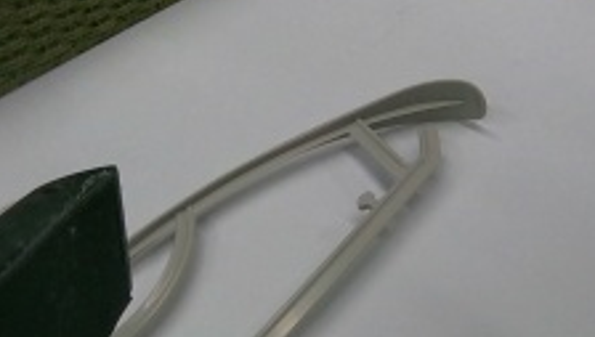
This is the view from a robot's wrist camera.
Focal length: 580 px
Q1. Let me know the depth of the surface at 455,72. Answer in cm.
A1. 35.3 cm

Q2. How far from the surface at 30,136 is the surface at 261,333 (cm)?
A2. 22.7 cm

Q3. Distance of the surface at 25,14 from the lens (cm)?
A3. 40.9 cm

